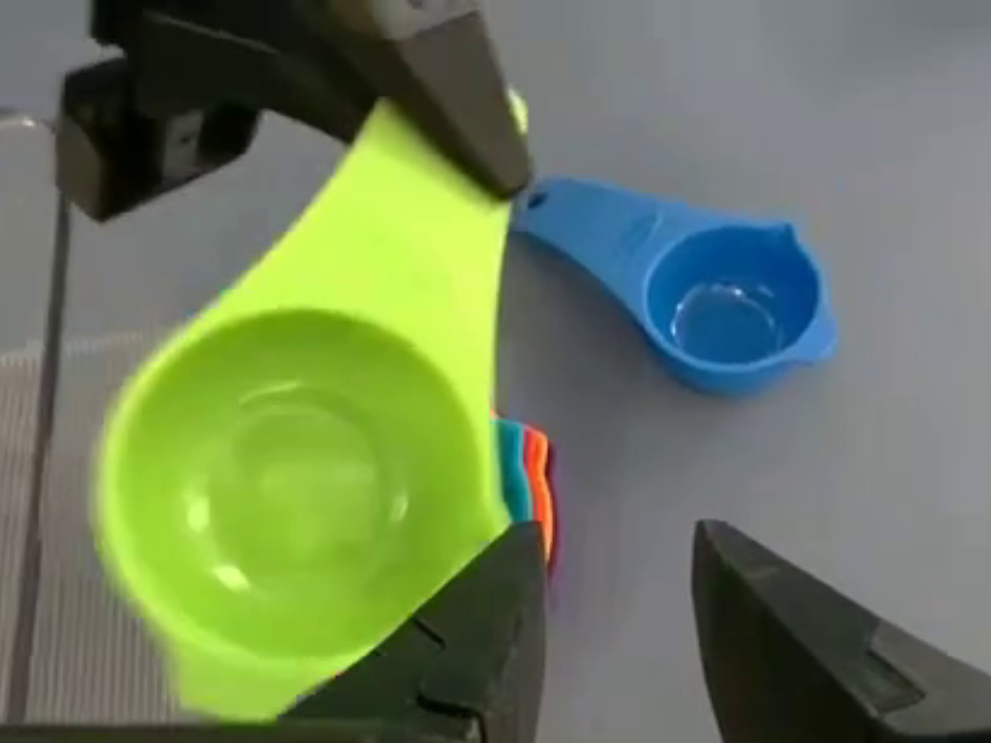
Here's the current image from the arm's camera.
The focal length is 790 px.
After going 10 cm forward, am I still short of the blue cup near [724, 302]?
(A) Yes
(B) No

A

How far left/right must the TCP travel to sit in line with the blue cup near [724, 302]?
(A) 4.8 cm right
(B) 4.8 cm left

A

